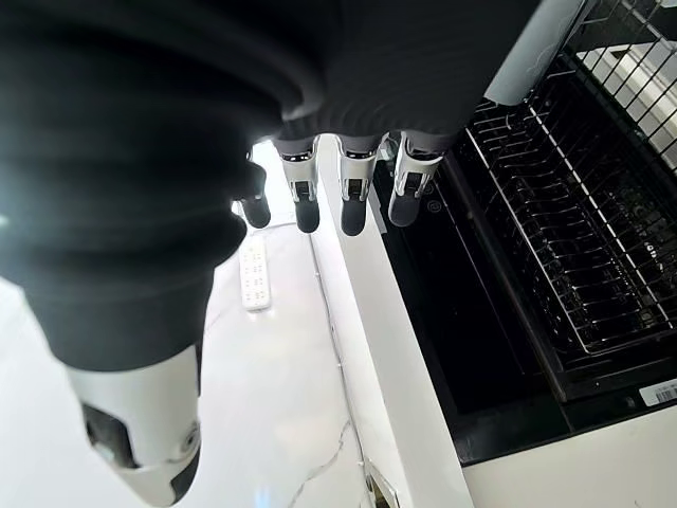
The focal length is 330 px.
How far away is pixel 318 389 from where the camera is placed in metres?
0.668

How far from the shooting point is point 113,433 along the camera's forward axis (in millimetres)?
72

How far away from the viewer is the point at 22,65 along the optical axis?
4.1cm

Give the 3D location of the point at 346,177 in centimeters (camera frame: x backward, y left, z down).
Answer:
(-16.2, -1.2, -4.6)

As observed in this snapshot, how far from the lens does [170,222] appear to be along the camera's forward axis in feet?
0.196

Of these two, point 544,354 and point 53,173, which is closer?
point 53,173

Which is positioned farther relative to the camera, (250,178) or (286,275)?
(286,275)

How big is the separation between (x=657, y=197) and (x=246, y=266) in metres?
0.714

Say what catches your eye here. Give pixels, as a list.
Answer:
- rack [561,245]

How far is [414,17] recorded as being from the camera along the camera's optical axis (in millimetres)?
57

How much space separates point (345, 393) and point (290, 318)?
204 mm

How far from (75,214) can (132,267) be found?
1.2 cm

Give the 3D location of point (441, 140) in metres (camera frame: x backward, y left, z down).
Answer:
(-0.110, -0.039, -0.043)

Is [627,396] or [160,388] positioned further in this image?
[627,396]

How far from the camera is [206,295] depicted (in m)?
0.078

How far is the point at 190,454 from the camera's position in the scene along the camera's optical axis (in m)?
0.092

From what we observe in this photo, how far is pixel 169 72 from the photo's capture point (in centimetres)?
4.7

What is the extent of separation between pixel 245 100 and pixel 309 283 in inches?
27.69
